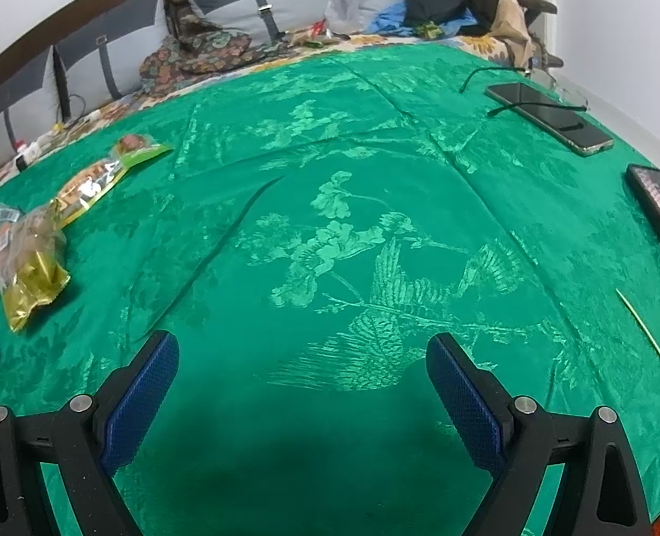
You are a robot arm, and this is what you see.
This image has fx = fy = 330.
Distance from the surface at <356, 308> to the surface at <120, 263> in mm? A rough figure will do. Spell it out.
one hundred eighty-one millimetres
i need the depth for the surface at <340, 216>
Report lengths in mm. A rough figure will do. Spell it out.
two hundred fourteen millimetres
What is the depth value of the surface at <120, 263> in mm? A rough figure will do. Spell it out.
two hundred sixteen millimetres
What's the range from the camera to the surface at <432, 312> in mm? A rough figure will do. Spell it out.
one hundred fifty-nine millimetres
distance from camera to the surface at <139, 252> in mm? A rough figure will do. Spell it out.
two hundred twenty millimetres
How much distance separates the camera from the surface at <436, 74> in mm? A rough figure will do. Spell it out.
three hundred eighty-five millimetres
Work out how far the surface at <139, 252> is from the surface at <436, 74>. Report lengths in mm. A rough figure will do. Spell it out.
four hundred twenty-six millimetres
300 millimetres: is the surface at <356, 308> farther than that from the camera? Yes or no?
no
